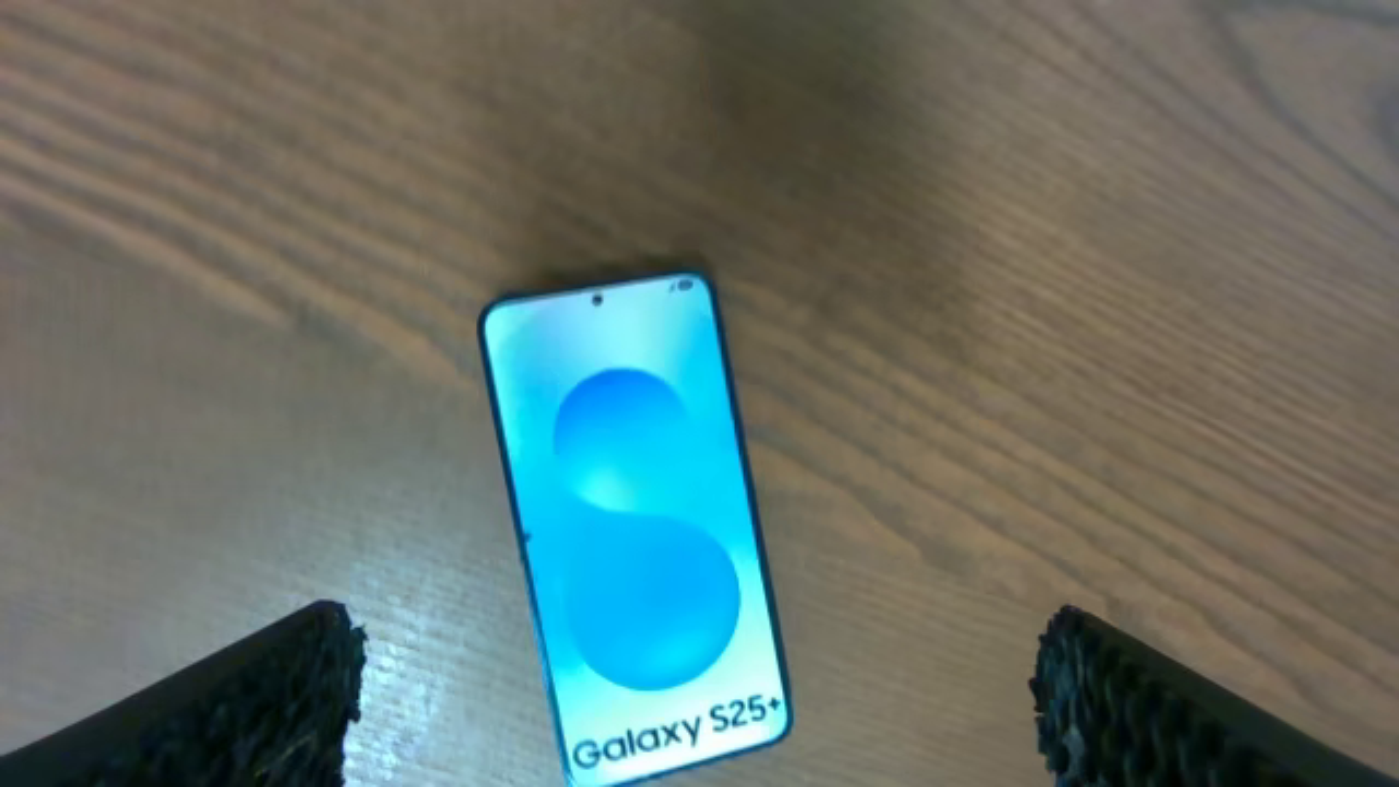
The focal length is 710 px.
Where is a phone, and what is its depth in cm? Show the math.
Pixel: (615, 405)
Edges: (522, 549), (756, 504)
Apparent span = √((756 - 522)² + (549 - 504)²) = 238 px
Actual span ≈ 7.6 cm
Depth = focal length · actual span / apparent span = 710 · 7.6 / 238 = 22.7 cm
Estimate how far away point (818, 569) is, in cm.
24.7
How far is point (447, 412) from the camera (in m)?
0.225
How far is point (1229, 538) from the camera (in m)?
0.279
